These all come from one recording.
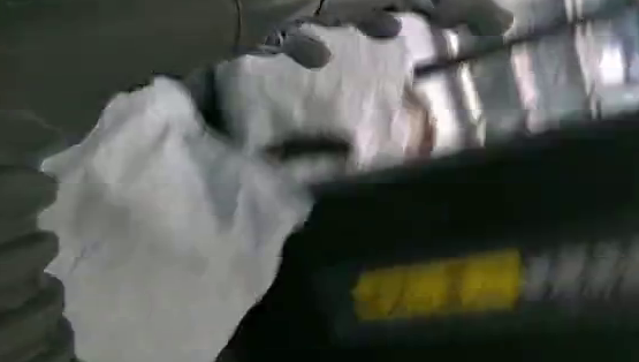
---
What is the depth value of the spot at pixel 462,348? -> Roughly 26.7 centimetres.
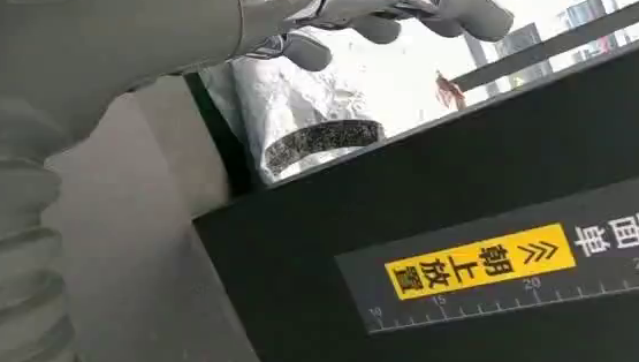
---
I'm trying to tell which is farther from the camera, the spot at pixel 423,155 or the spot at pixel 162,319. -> The more distant is the spot at pixel 162,319.
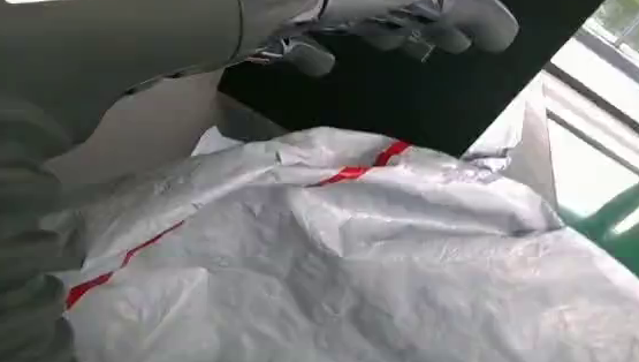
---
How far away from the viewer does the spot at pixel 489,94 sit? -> It's about 24.3 centimetres away.
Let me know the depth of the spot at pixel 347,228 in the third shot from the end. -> The spot at pixel 347,228 in the third shot from the end sits about 27.4 centimetres away.
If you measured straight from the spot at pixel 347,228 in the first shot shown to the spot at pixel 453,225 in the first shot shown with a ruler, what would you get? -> Close to 5.9 centimetres.
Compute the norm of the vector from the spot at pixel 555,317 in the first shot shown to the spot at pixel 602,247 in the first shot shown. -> Around 4.4 centimetres, point to point.
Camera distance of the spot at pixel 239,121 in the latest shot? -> Somewhere near 28.7 centimetres.
